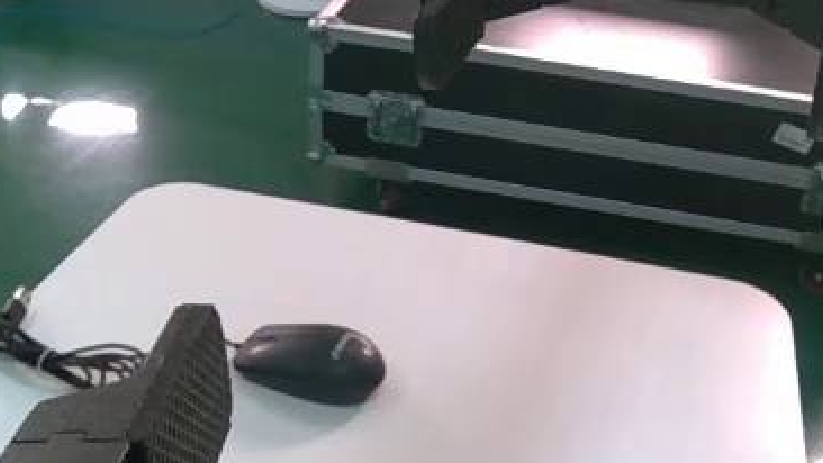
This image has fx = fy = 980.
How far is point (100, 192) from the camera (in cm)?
235.3
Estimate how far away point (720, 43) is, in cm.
211.0
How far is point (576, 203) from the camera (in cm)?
214.6
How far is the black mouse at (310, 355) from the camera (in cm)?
68.9
